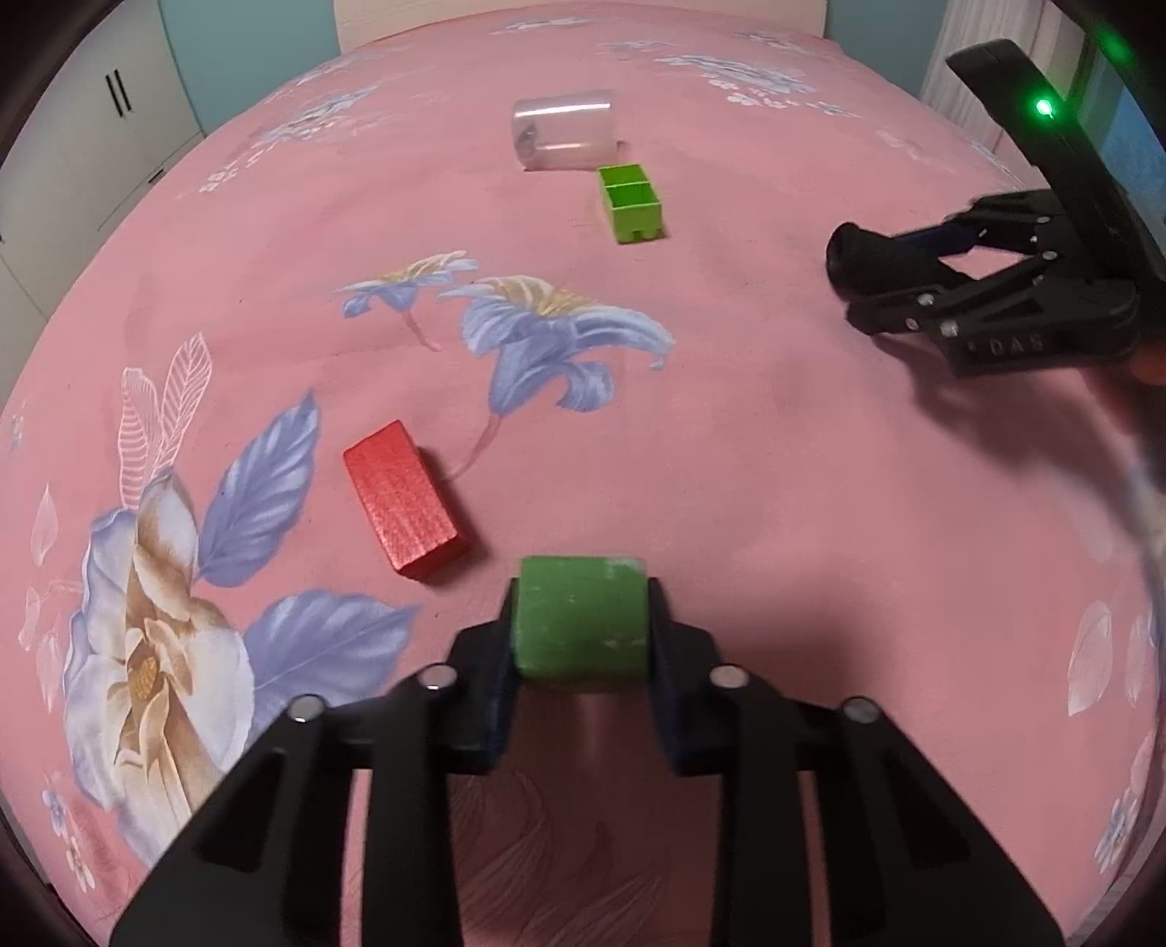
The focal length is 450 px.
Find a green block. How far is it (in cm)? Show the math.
Pixel: (580, 620)
Edges: (511, 622), (648, 625)
Span in the image = √((648 - 511)² + (625 - 622)²) = 137 px
Actual span ≈ 3.0 cm
Distance from the camera = focal length × actual span / span in the image = 450 × 3.0 / 137 = 9.9 cm
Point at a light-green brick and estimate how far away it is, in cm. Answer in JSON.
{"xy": [631, 203], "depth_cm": 17.0}
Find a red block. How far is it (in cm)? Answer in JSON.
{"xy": [400, 503], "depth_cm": 11.0}
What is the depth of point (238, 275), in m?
0.18
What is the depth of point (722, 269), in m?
0.17
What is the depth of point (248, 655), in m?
0.10
